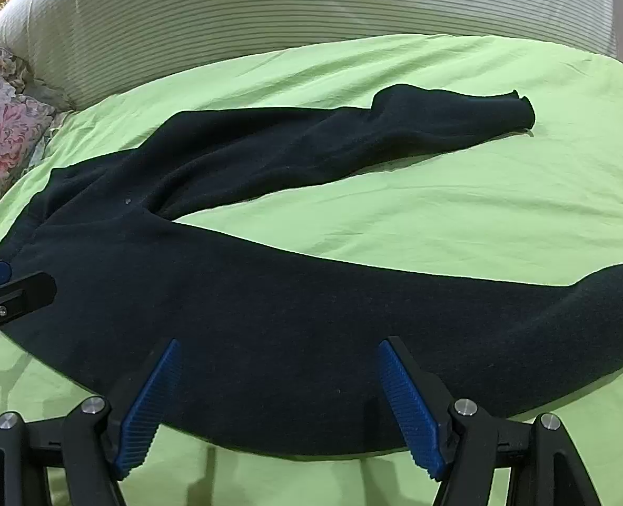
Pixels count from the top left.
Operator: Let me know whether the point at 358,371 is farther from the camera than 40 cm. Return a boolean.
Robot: false
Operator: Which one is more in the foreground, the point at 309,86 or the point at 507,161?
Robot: the point at 507,161
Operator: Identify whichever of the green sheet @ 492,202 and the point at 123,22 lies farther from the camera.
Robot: the point at 123,22
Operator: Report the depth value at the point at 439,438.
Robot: about 6.7 cm
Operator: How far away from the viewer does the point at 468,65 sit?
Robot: about 35.4 cm
